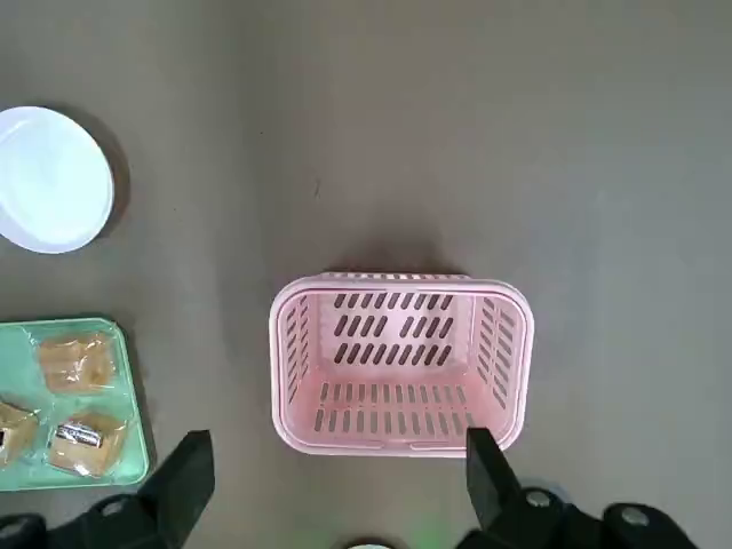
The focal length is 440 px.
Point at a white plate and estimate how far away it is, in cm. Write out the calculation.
Position in the image: (57, 188)
Opposite edges: (56, 112), (56, 253)
Span in the image = 253 - 112 = 141 px
Real span: about 18.1 cm
Depth = focal length * real span / span in the image = 440 * 18.1 / 141 = 56.5 cm
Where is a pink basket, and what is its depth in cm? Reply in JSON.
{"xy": [390, 363], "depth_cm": 63.0}
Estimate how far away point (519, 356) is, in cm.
47.2
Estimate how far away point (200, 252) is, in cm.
60.0
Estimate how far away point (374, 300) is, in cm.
61.0
